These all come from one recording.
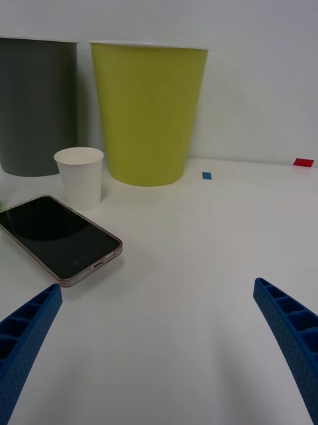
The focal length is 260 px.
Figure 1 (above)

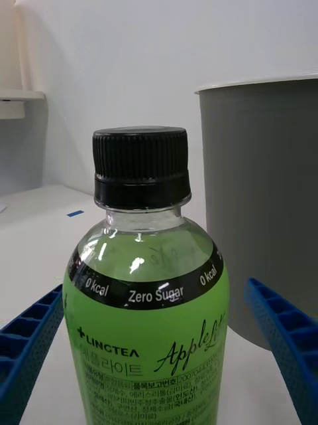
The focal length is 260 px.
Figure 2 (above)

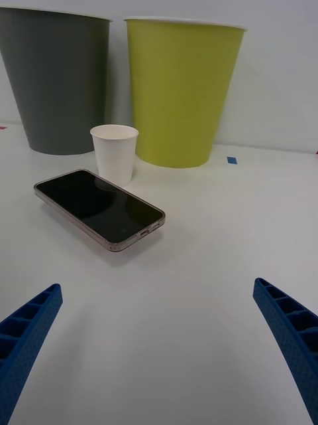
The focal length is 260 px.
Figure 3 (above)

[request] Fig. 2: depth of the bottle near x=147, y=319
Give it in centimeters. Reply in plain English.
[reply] 7 centimeters or so.
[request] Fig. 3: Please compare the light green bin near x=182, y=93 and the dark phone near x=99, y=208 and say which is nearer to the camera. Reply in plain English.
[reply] The dark phone is nearer.
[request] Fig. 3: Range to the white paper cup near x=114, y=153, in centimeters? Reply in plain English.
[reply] That's 37 centimeters.
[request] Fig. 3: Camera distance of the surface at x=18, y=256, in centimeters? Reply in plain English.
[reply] About 27 centimeters from the camera.
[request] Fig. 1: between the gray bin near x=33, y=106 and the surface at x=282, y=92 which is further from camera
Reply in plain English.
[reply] The surface at x=282, y=92 sits farther back.
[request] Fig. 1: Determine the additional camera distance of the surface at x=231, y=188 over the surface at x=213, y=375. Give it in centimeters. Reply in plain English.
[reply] Just about 30 centimeters.
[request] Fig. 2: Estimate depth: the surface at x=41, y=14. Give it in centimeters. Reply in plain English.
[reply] The surface at x=41, y=14 sits about 63 centimeters away.
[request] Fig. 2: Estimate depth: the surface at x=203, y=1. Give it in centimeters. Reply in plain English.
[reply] That's 36 centimeters.
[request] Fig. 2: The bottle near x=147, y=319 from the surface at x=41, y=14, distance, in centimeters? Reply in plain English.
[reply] About 81 centimeters.
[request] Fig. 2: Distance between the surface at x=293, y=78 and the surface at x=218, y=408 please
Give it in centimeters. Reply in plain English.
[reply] Estimated: 23 centimeters.
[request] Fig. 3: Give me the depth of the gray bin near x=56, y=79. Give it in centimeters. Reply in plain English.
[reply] About 43 centimeters.
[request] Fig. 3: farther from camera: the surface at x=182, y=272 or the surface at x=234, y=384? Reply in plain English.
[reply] I'd go with the surface at x=182, y=272.
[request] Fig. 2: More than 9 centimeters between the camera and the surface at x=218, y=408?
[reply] yep
